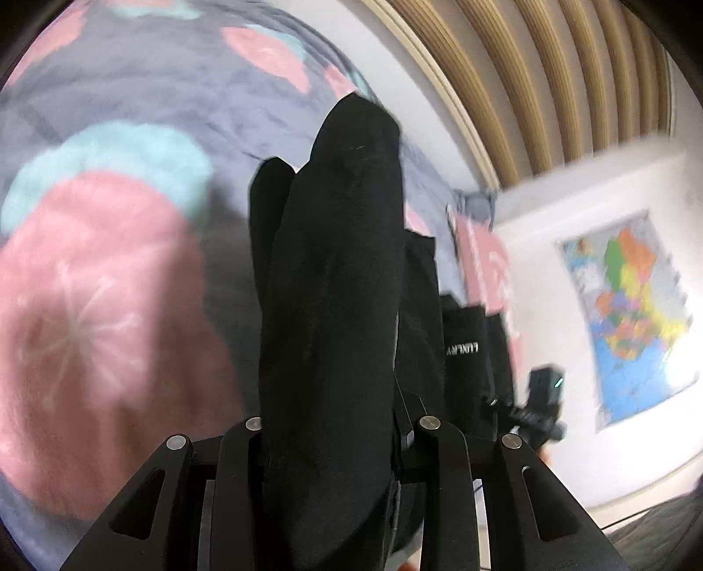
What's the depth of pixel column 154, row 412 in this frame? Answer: 12.8 centimetres
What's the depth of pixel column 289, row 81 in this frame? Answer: 38.5 centimetres
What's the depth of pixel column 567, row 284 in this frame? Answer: 95.0 centimetres
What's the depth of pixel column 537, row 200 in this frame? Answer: 97.2 centimetres
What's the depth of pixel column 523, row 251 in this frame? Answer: 113.5 centimetres
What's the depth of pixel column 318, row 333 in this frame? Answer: 8.0 centimetres
